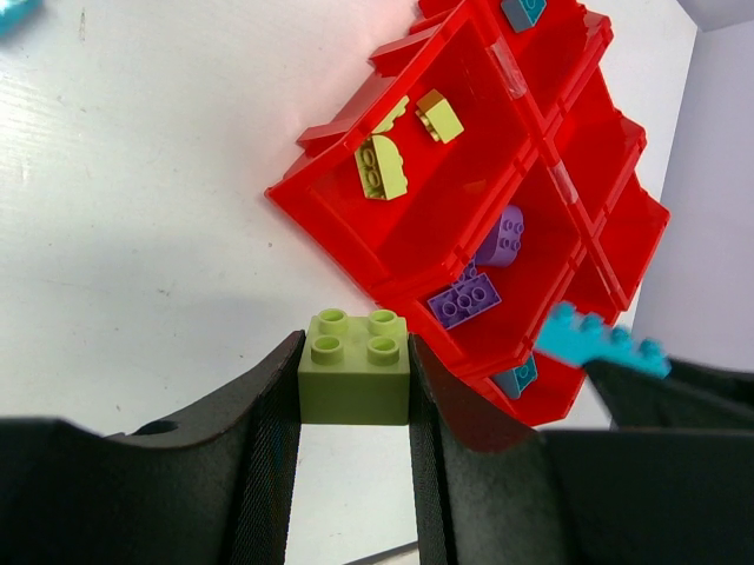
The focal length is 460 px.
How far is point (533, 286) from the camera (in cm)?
41.9
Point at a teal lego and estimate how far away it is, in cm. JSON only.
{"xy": [571, 338], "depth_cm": 24.2}
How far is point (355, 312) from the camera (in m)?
0.381
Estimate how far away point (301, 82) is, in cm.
32.0
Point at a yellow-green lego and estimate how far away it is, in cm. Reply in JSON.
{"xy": [355, 370], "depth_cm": 12.1}
